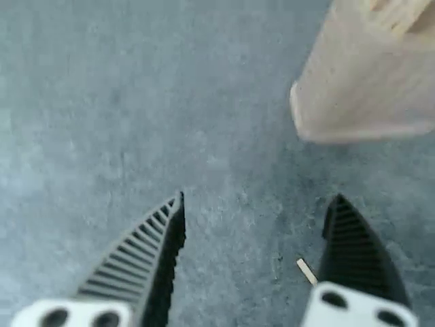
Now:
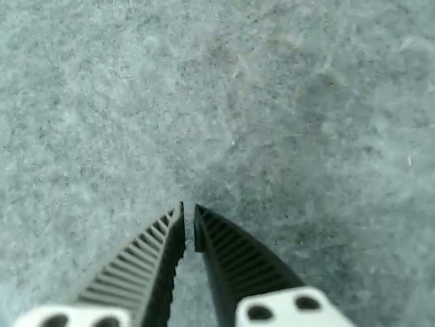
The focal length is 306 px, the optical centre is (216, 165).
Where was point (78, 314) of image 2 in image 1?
on the gripper
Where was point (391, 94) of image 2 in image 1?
hidden
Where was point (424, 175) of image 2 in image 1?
out of view
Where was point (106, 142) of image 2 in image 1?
[203, 254]
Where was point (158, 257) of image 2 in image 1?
on the gripper
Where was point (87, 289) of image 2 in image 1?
on the gripper
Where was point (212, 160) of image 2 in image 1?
[259, 285]
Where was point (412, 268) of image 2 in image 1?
out of view
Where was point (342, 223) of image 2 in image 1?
out of view
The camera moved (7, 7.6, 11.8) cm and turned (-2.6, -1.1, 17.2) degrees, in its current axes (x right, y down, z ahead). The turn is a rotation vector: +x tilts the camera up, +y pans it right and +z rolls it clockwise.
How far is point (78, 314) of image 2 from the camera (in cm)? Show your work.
In image 1: it moves with the camera, so can't triangulate
Estimated depth: about 6.9 cm
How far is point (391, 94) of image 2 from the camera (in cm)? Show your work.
In image 1: hidden, so can't triangulate
Estimated depth: about 14.4 cm
